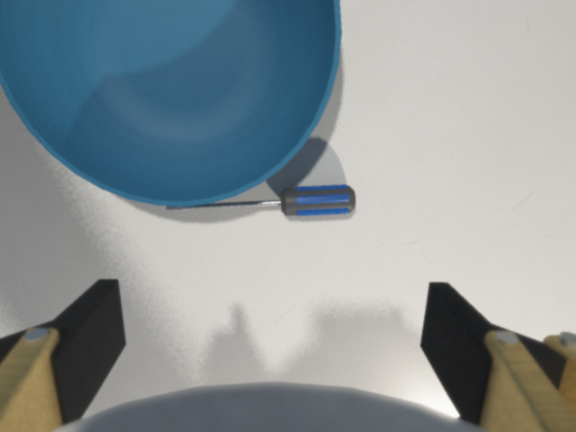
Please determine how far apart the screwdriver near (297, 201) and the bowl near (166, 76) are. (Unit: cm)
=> About 10.7 centimetres, straight-line.
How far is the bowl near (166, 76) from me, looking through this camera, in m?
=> 0.228 metres, roughly.
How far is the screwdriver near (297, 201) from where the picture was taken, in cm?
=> It's roughly 23.9 centimetres from the lens.
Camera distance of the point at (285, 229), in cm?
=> Around 26.4 centimetres.
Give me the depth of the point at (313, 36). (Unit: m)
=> 0.207 metres from the camera.
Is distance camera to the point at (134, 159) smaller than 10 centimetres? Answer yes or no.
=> no
